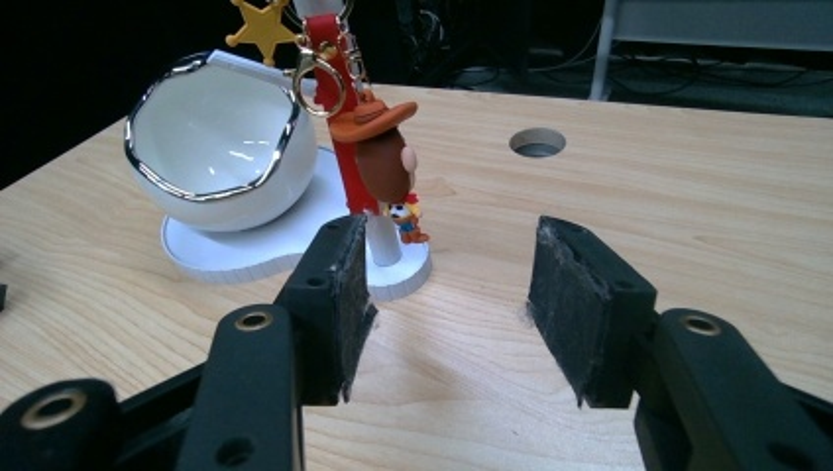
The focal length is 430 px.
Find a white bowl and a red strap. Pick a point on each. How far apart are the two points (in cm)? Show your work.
White bowl: at (221, 152), depth: about 36.1 cm
Red strap: at (323, 26), depth: about 17.3 cm
Offset across the image: about 12.8 cm
Depth offset = 36.1 - 17.3 = 18.8 cm
Total distance = sqrt(offset across the image^2 + depth offset^2) = sqrt(12.8^2 + 18.8^2) = 22.7 cm
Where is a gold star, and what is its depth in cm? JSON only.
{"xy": [264, 32], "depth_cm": 17.5}
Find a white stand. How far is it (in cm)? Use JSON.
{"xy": [221, 258], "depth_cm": 32.1}
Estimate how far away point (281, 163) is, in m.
0.292
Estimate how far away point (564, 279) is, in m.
0.090
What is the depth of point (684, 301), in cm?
25.0
